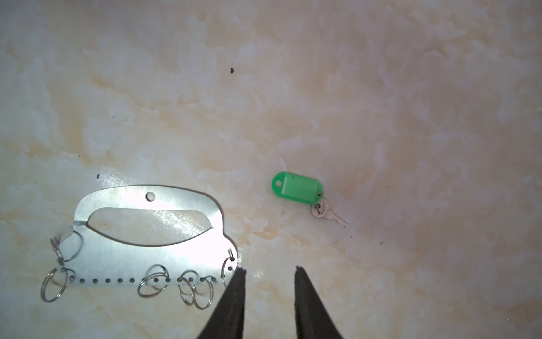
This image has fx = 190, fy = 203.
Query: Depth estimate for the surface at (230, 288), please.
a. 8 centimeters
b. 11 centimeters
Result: a
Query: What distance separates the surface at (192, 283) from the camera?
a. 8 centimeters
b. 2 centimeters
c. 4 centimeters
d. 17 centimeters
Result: d
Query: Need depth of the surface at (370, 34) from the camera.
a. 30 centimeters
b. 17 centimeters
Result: b
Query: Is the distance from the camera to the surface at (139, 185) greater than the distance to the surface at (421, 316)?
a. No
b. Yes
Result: a
